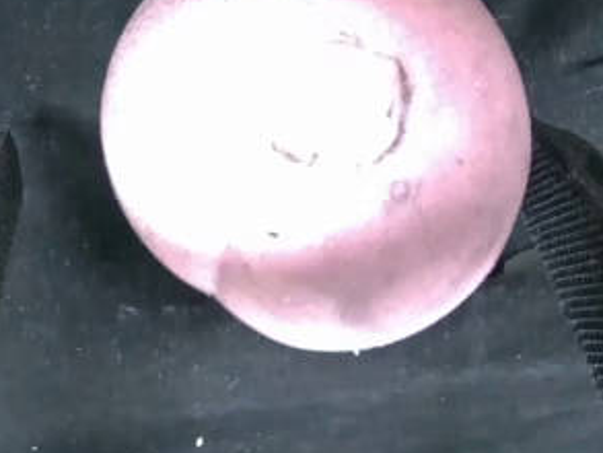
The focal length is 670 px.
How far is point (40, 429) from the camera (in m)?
0.209
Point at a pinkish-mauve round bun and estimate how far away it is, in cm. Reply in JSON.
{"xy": [317, 116], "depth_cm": 8.1}
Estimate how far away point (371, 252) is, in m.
0.085
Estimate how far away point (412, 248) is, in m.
0.086
